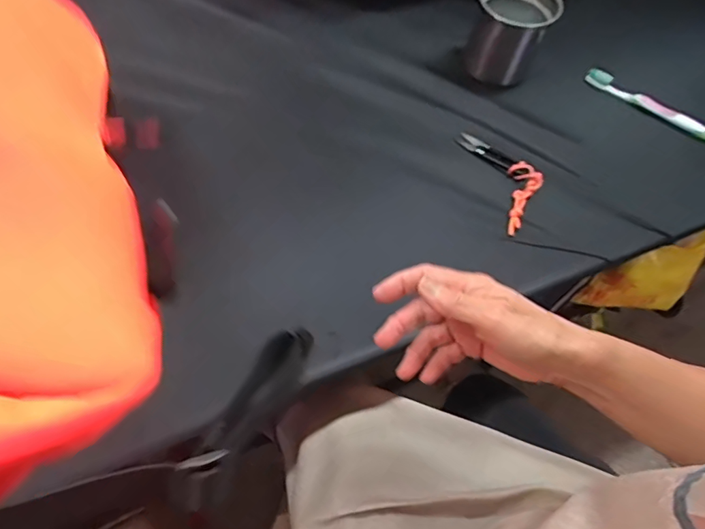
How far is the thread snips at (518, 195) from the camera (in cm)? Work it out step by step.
Edges: (463, 132), (518, 230)
Physical size ~ 14.0 cm
Apparent size = sqrt((518 - 463)**2 + (230 - 132)**2) = 112 px
Focal length ~ 480 px
Distance from the camera = focal length * physical size / apparent size = 480 * 14.0 / 112 = 60.0 cm
